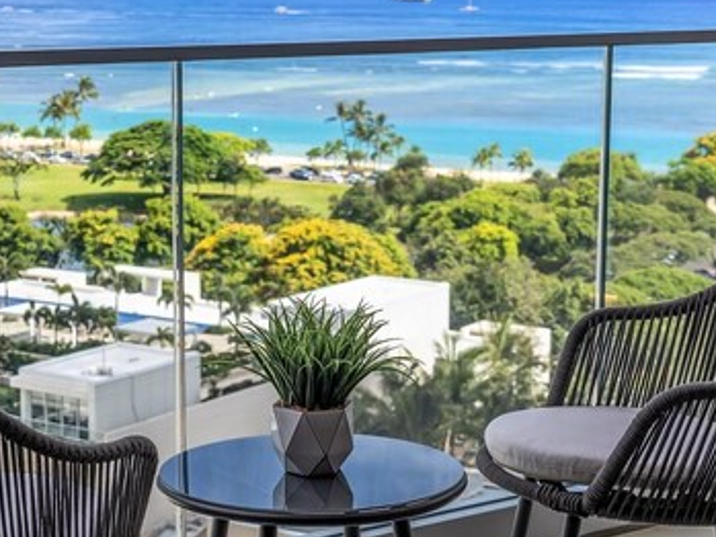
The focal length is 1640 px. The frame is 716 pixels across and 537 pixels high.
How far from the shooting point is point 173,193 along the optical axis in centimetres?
324

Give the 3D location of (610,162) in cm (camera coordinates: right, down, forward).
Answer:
(60, -25, 395)

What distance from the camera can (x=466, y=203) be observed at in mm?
4487

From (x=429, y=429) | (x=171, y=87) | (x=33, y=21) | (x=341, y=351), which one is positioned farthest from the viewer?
(x=33, y=21)

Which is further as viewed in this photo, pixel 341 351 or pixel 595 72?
pixel 595 72

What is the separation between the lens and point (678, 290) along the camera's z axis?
156 inches

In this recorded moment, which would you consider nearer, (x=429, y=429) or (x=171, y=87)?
(x=171, y=87)

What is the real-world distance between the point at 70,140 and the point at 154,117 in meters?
0.31

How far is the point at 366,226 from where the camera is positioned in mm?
3975

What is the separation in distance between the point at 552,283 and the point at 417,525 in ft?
2.76

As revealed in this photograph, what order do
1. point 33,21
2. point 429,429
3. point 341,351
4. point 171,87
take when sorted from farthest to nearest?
point 33,21 → point 429,429 → point 171,87 → point 341,351

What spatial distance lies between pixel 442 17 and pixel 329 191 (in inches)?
1092

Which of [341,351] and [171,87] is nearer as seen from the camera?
[341,351]

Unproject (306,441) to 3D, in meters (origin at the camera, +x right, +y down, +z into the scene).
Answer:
(-0.08, 0.28, 2.67)

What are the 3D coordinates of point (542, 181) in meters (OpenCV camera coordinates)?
(0.49, -0.23, 4.44)

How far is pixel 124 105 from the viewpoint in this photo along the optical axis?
338cm

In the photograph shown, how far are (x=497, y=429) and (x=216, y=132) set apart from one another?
862 mm

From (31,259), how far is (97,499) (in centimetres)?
96

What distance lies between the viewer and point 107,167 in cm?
327

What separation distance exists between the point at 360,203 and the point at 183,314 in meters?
0.86

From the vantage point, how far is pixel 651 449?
2749mm

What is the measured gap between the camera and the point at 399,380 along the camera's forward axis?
3.69 meters

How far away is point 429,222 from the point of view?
4.25 m
